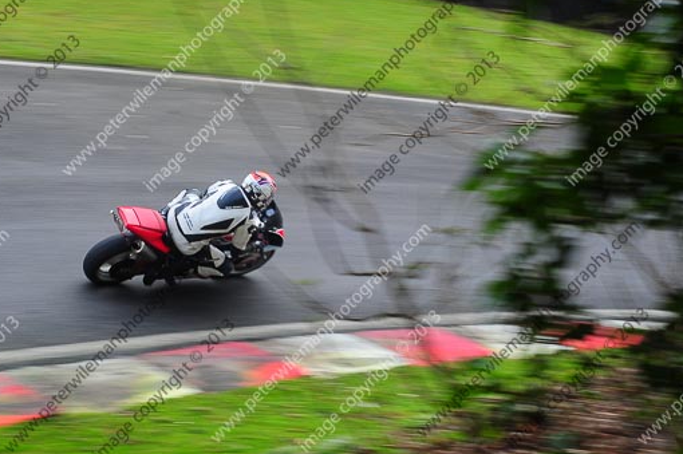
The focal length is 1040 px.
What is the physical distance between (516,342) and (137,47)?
13.9 meters

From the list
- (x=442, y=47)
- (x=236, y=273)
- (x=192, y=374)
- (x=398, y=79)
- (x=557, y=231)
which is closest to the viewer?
(x=557, y=231)

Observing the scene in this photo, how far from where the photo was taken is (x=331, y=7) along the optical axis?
788 inches

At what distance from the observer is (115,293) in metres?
9.66

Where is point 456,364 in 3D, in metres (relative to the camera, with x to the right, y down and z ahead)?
(0.58, 0.70, 5.27)

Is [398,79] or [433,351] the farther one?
[398,79]

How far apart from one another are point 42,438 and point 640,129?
15.1 ft

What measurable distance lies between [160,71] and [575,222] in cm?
1301

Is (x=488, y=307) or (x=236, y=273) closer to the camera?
(x=488, y=307)

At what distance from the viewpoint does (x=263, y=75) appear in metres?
16.6

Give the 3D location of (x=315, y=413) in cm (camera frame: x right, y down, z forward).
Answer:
(-19, 136, 759)

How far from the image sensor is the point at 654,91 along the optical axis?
3837mm

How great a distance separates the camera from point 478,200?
4.09 metres

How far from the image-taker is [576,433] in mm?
4255

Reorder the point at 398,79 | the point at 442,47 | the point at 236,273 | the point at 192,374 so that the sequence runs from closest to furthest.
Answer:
the point at 442,47, the point at 192,374, the point at 236,273, the point at 398,79

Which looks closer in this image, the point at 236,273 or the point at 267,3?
the point at 236,273

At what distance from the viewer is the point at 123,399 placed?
7664 millimetres

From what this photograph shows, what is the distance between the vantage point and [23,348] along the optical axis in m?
8.46

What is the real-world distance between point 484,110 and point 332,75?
40.0 feet

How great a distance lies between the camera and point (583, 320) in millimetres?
4149

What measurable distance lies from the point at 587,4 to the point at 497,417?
171cm

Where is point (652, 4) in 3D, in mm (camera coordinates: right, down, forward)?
(1134, -810, 3827)

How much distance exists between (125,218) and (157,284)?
957mm
